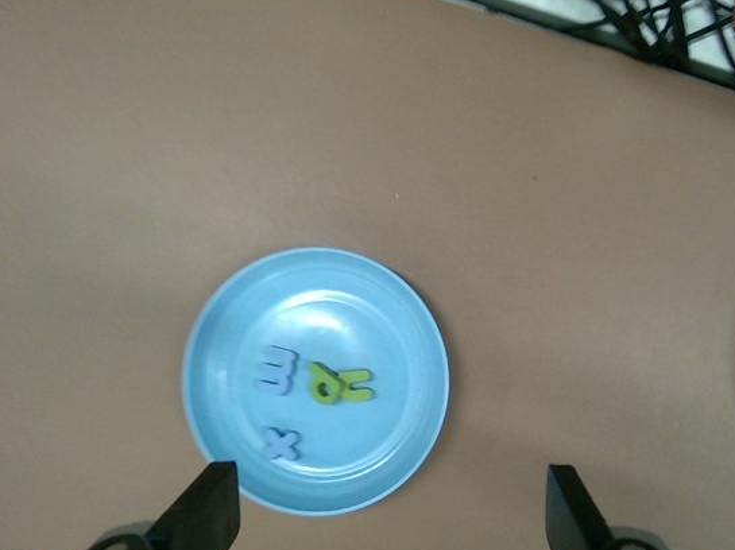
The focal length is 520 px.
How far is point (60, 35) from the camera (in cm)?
42.4
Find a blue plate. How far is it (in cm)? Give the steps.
Position in the image: (317, 360)
Opposite edges: (220, 287), (412, 472)
Apparent span = sqrt((412 - 220)^2 + (472 - 287)^2) = 267 px
Physical span: about 20.0 cm
Distance from the camera = focal length * physical span / apparent span = 520 * 20.0 / 267 = 39.0 cm
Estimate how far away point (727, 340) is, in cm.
40.7
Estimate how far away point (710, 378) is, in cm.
40.6
